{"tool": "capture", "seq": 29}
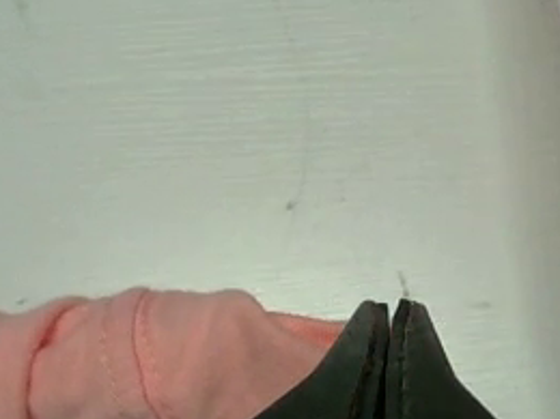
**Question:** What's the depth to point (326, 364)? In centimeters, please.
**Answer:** Around 11.1 cm.

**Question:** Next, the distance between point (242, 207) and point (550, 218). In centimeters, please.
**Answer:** Around 14.1 cm.

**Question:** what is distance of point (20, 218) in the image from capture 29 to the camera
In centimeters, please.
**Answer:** Around 39.9 cm.

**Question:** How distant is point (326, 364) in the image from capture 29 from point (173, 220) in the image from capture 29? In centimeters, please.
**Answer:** Around 28.7 cm.

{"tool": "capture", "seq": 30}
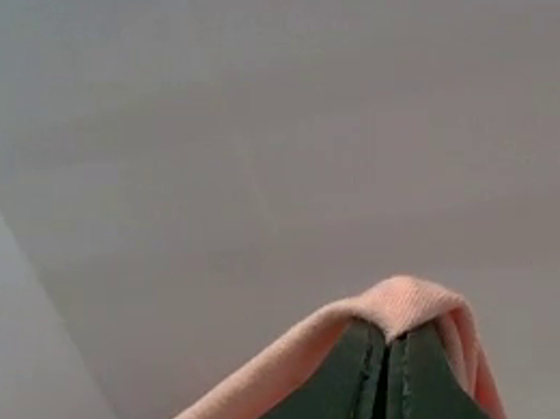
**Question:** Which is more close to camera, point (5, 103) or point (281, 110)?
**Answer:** Point (281, 110).

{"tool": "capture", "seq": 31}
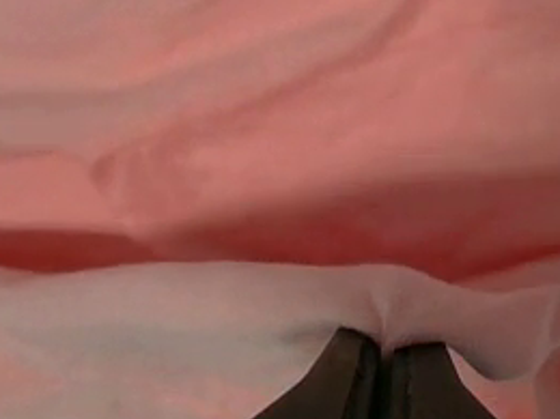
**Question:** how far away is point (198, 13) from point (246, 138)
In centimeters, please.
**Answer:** Around 4.2 cm.

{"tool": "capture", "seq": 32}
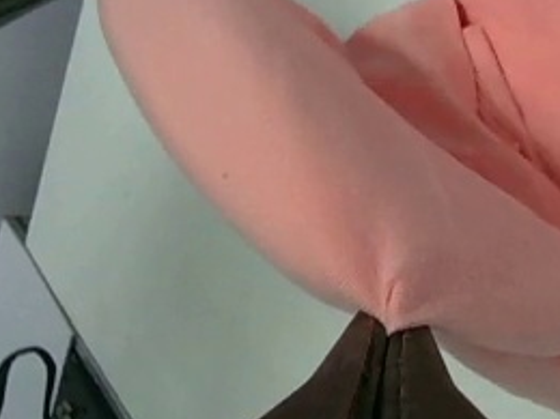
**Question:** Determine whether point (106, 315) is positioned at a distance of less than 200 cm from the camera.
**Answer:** Yes.

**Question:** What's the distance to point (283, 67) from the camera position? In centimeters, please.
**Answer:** Around 19.5 cm.

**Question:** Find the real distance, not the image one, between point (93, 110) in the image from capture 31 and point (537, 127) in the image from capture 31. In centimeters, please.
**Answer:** Around 14.9 cm.

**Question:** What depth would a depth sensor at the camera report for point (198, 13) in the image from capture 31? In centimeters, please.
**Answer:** Around 27.9 cm.

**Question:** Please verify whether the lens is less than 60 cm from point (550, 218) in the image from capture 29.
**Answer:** Yes.

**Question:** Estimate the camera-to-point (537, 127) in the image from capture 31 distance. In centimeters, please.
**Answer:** Around 23.9 cm.

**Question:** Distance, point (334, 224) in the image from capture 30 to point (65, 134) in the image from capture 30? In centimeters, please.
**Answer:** Around 34.3 cm.

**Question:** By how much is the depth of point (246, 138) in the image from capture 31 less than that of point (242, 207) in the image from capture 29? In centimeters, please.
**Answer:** 11.4 cm.

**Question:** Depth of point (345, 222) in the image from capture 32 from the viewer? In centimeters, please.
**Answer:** Around 15.1 cm.

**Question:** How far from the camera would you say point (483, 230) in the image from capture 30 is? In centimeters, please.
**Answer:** Around 84.8 cm.

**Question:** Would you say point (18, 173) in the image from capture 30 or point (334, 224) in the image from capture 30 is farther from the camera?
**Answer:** Point (18, 173) in the image from capture 30.

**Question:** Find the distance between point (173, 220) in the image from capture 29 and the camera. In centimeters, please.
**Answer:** Around 39.3 cm.

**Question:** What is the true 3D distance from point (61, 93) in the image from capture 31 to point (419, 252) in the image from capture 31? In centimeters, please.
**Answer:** Around 13.2 cm.

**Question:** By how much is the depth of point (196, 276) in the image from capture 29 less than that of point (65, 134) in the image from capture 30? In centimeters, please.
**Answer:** 66.0 cm.

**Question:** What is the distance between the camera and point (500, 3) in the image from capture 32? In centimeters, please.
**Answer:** Around 35.4 cm.

